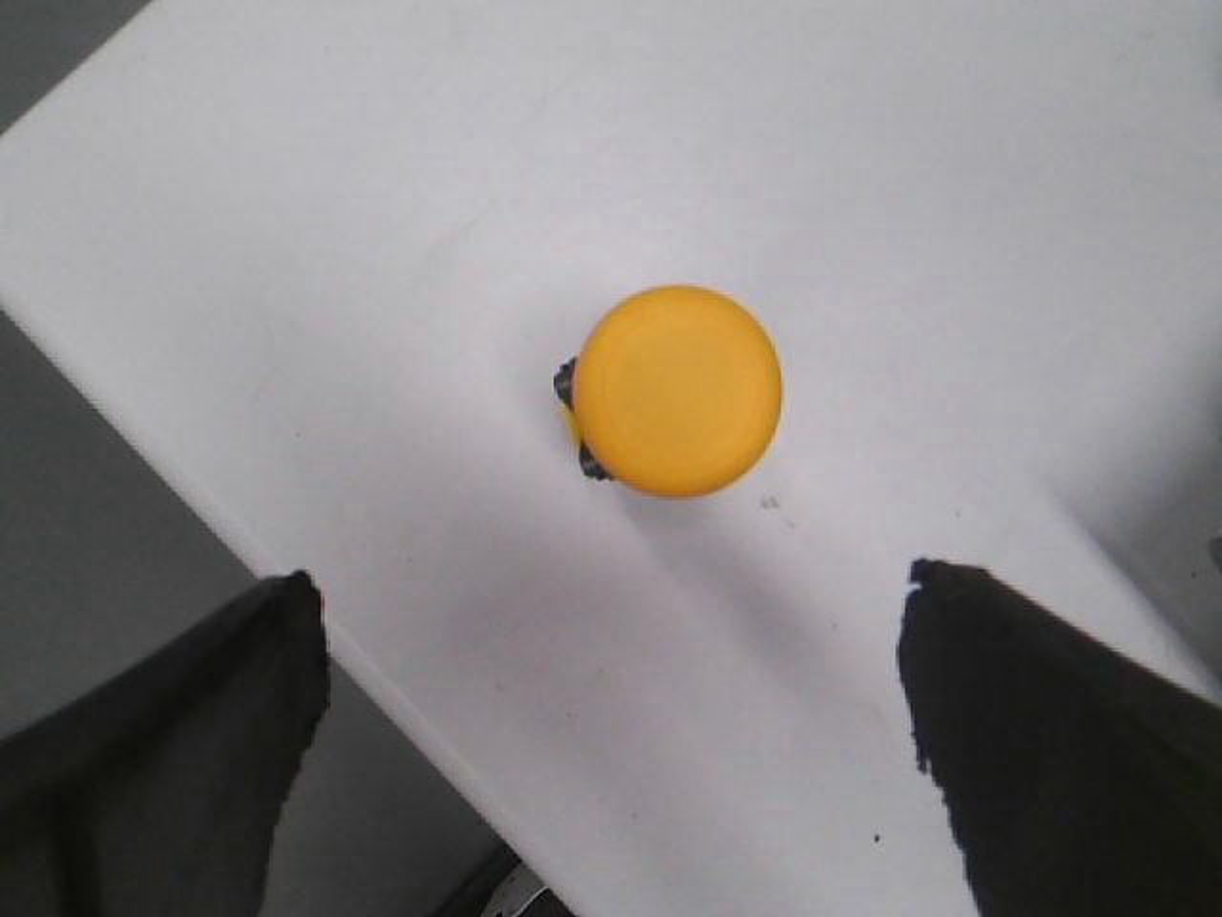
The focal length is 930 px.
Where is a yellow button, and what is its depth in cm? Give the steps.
Pixel: (676, 383)
Edge pixels: (573, 391), (781, 391)
Apparent size = 781 - 573 = 208 px
True size ≈ 3.8 cm
Distance = focal length · true size / apparent size = 930 · 3.8 / 208 = 17.0 cm
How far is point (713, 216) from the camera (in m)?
0.246
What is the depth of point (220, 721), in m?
0.085
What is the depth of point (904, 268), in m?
0.248
